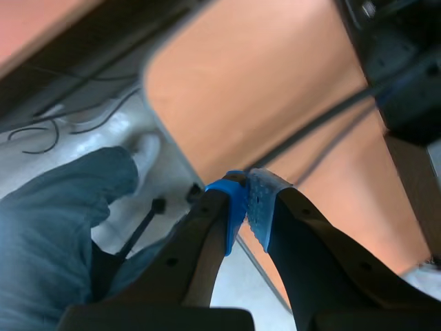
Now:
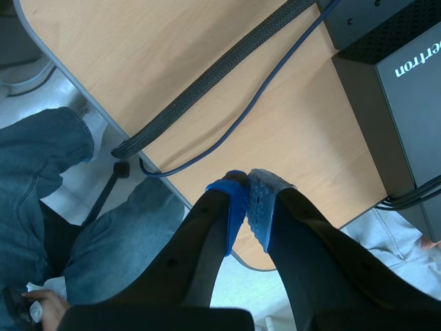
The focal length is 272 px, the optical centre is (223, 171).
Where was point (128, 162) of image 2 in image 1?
[165, 199]
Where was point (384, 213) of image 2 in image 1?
[424, 275]
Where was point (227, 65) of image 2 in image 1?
[298, 138]
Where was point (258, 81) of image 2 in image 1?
[318, 149]
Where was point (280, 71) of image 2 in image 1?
[338, 142]
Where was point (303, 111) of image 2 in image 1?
[355, 176]
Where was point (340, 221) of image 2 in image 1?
hidden
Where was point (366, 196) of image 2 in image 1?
[410, 255]
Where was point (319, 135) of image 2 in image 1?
[368, 197]
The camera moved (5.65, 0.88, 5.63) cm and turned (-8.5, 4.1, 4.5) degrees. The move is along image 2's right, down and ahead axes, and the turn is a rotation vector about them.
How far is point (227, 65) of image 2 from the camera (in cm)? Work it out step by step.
In image 1: (298, 138)
Lens distortion: small
Without the rotation = (298, 138) rotated by (8.5, -4.1, -4.5) degrees = (275, 92)
Parallax in x = 275 - 227 = 48 px
Pixels from centre = 275 - 223 = 52 px
Depth = (focal length × move right - pixels from centre × move ahead) / parallax = (272 × 5.65 - 52 × 5.63) / 48 = (1536.8 - 292.76) / 48 = 1244.04 / 48 = 25.9 cm
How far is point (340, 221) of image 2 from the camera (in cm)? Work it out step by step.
In image 1: hidden, so can't triangulate
Depth by eye ≈ 39.6 cm
